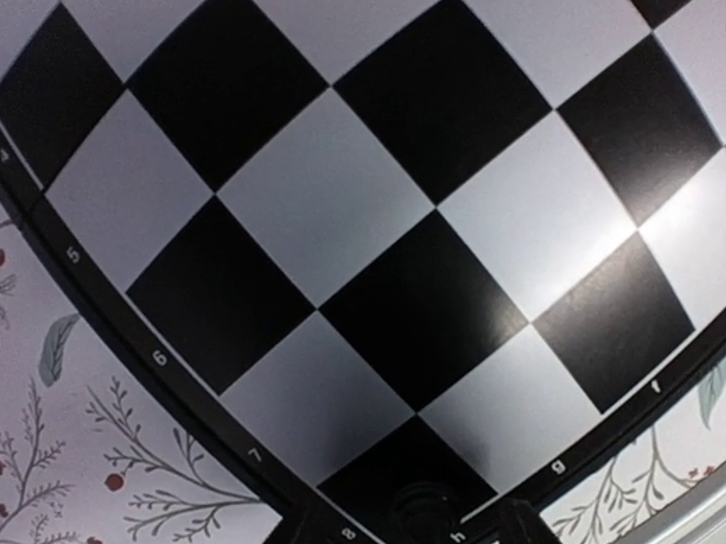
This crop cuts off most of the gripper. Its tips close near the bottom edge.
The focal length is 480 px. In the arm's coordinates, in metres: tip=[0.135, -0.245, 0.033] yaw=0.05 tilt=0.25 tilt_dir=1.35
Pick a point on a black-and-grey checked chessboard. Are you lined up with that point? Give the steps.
Black-and-grey checked chessboard: at (422, 215)
Where the gripper would land: (411, 513)
Gap right in the picture ~ 0.003 m
Gap up in the picture ~ 0.063 m
Picture right, in the arm's axes = (cos(yaw), sin(yaw)) = (cos(0.05), sin(0.05)) = (0.999, 0.050)
Picture up, in the arm's axes = (-sin(yaw), cos(yaw)) = (-0.050, 0.999)
Move = gap right * picture right + gap up * picture up = 0.003 * (0.999, 0.050) + 0.063 * (-0.050, 0.999) = (0.000, 0.063) m
New position = tip + move = (0.135, -0.245) + (0.000, 0.063) = (0.135, -0.182) m
Distance to move = sqrt(0.000**2 + 0.063**2) = 0.063 m
Lined up (within 0.02 m)? 0.063 >= 0.02, so no
